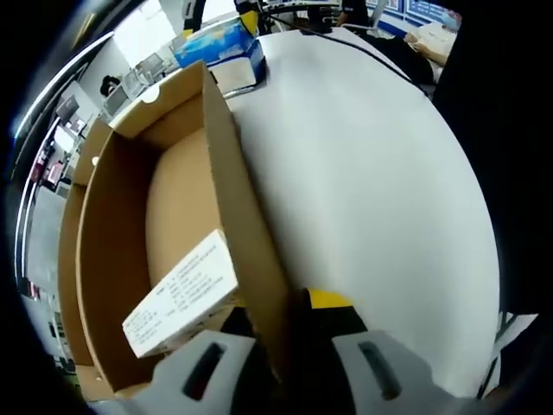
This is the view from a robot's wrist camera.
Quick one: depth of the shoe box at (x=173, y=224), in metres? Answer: 0.160 m.
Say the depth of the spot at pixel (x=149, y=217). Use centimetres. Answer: It's 17.1 cm away.
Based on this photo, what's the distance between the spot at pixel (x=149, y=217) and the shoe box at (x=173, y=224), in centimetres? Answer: Roughly 4.9 cm.
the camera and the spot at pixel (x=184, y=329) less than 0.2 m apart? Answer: Yes
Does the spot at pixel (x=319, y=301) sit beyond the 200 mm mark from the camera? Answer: No
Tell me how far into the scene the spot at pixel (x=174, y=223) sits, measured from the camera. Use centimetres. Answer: The depth is 16.0 cm.
